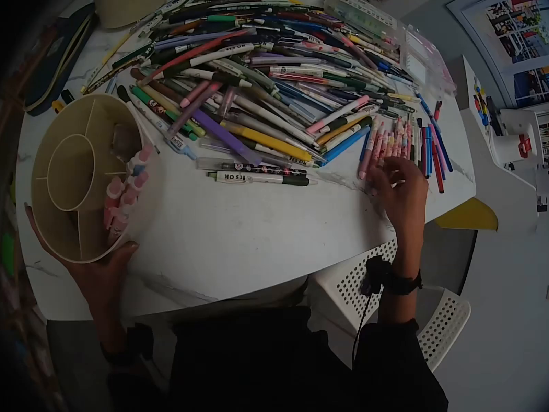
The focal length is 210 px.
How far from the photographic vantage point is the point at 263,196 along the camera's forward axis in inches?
10.48

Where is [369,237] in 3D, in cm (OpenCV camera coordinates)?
(15.3, 5.2, 31.6)

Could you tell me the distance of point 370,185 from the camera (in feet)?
1.031

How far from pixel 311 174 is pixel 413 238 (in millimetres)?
175

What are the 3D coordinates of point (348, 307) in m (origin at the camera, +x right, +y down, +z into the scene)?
(0.248, 0.356, 0.642)

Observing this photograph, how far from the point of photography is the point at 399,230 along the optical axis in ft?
0.848

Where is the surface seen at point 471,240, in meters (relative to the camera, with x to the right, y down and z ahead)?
(2.246, 0.411, 1.619)

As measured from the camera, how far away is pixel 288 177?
268 millimetres

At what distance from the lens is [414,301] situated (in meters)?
0.277

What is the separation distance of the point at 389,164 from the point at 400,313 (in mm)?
255

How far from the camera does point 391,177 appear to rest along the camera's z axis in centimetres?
31.3

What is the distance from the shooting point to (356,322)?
66.4 centimetres

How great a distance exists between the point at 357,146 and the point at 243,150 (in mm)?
187

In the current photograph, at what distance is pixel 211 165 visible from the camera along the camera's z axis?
0.244 m

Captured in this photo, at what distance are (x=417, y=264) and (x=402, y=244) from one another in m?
0.047

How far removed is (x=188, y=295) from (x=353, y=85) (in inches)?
15.98

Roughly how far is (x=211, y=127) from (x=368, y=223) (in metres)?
0.271

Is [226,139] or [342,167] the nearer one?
[226,139]

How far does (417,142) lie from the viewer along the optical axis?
353mm
